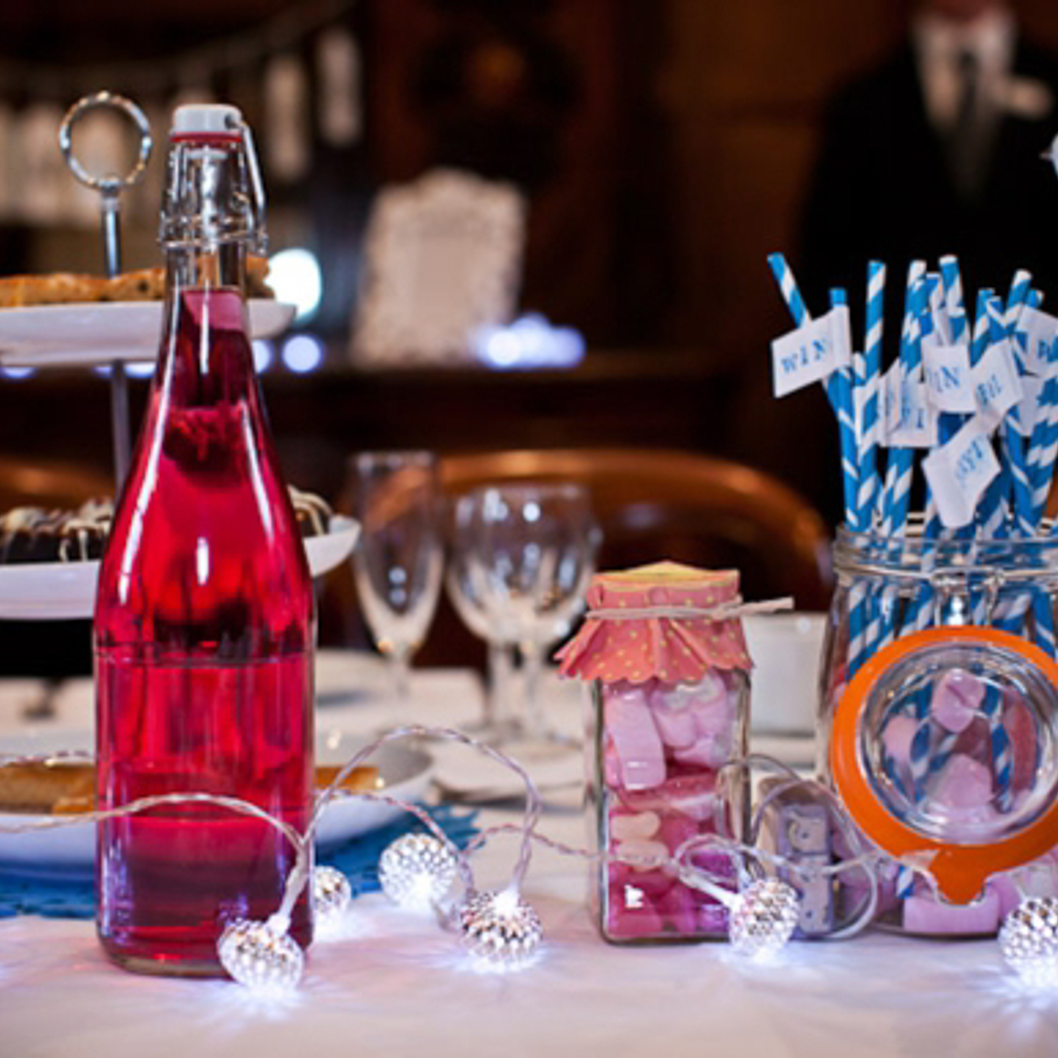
Question: Longest side of the glass bottle with pink liquid — how long? (Unit: cm) Number only.
Answer: 32.3

Question: What's the depth of the glass bottle with pink liquid in this frame? (Unit: cm) Number only.
Answer: 98.3

Question: The glass bottle with pink liquid less wide than 10 centimeters? Answer yes or no.
Answer: yes

Question: Could you tell me how far apart the glass bottle with pink liquid at (x=204, y=601) and the glass mason jar at (x=960, y=719) really are? (Unit: cm) Number only.
Answer: 28.7

